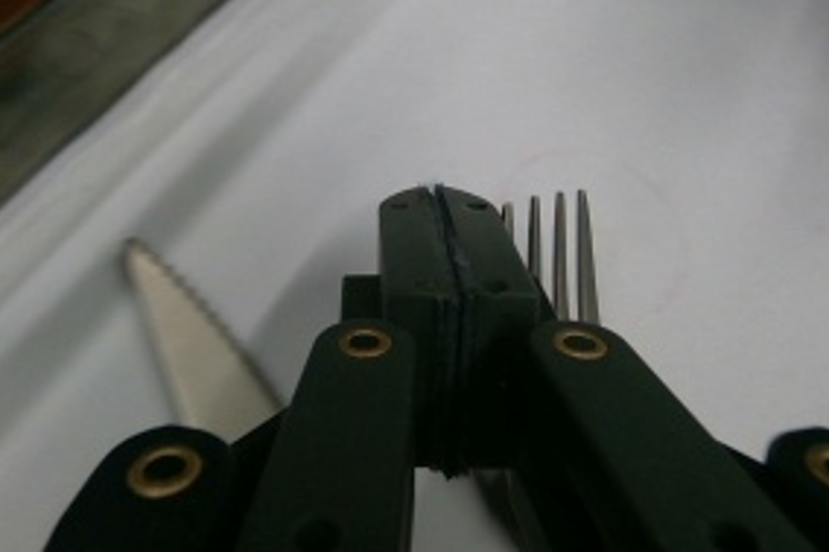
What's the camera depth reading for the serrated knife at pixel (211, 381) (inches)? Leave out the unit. 4.1
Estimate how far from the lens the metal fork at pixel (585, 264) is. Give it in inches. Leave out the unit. 4.9
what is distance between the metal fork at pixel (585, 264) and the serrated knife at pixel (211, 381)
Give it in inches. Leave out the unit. 2.9
